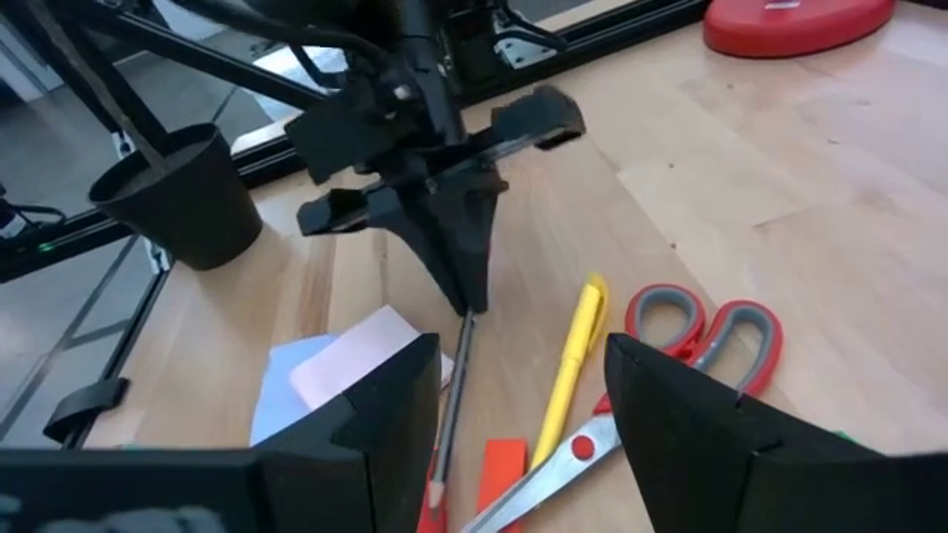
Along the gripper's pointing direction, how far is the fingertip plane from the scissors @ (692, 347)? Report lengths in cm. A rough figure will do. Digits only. 11
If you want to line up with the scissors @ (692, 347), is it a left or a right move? right
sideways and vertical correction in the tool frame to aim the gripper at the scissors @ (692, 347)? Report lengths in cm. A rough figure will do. right 9; down 6
